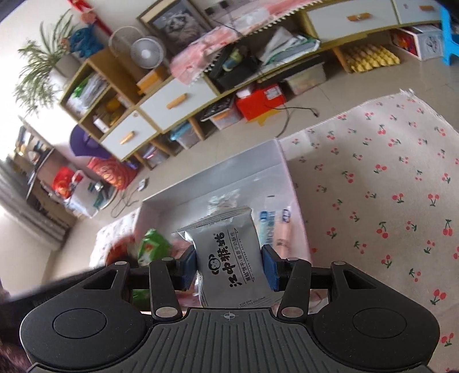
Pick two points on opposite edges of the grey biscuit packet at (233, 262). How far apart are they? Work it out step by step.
Physical span ≈ 3.9 cm
Endpoints: (199, 275), (260, 253)
Apparent span = √((260 - 199)² + (275 - 253)²) = 65 px
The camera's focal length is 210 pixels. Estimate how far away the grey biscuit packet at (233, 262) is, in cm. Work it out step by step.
Distance from the camera = focal length × physical span / apparent span = 210 × 3.9 / 65 = 12.6 cm
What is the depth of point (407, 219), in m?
0.157
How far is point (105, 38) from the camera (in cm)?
82.0
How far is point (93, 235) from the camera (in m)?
1.463
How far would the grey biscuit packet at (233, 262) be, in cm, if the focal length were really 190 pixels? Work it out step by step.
Distance from the camera = focal length × physical span / apparent span = 190 × 3.9 / 65 = 11.4 cm
